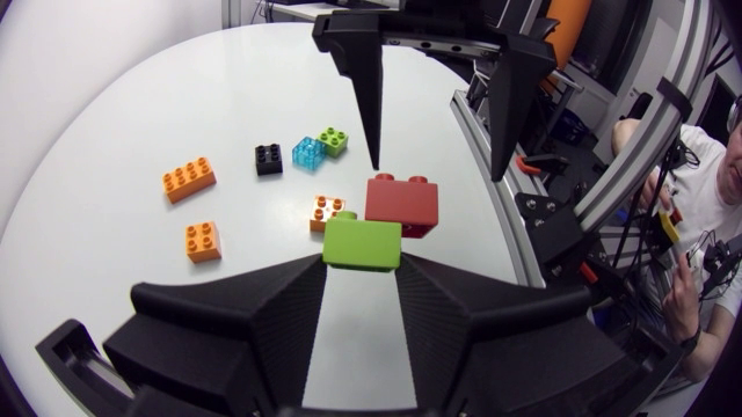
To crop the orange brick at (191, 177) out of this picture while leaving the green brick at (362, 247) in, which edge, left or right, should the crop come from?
Left
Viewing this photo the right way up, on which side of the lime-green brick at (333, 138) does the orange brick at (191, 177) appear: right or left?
Left
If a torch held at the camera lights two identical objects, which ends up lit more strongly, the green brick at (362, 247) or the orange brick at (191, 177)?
The green brick
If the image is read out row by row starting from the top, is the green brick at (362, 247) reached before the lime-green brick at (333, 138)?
No
